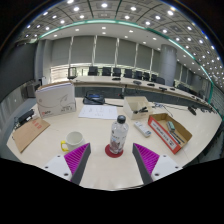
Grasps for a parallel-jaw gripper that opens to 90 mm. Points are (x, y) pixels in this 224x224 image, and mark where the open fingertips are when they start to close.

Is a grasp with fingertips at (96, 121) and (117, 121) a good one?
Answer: No

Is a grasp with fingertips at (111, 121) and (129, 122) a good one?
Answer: Yes

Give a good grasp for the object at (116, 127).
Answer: [[110, 122], [130, 126]]

